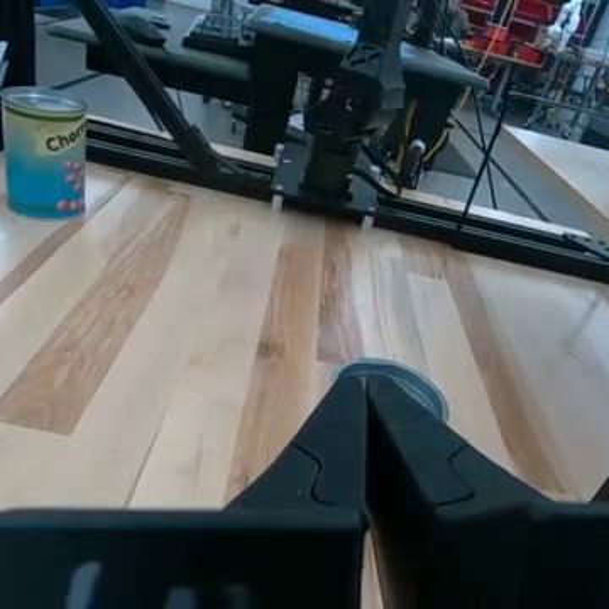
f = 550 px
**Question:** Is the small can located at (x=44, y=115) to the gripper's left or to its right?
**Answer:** Left.

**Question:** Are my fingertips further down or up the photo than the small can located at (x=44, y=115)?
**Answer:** The fingertips are further down in the photo.

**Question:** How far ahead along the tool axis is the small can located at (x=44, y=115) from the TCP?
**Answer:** Estimated 37.5 centimeters.

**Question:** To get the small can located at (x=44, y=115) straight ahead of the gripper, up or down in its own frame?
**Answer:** Shift up.

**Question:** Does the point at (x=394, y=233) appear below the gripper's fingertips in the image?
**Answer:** No.

